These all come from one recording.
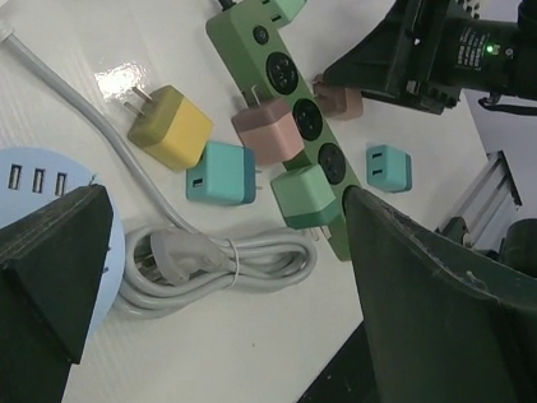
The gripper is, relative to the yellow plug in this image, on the right.
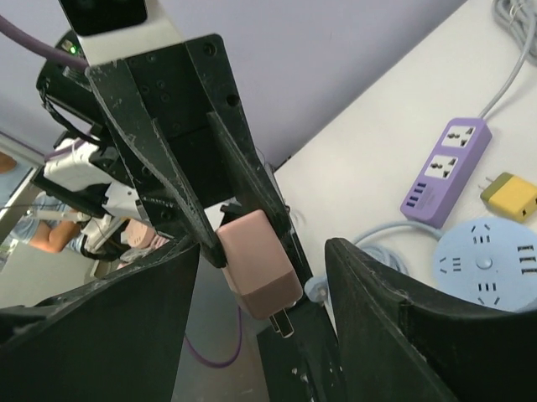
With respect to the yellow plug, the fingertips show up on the left side of the frame.
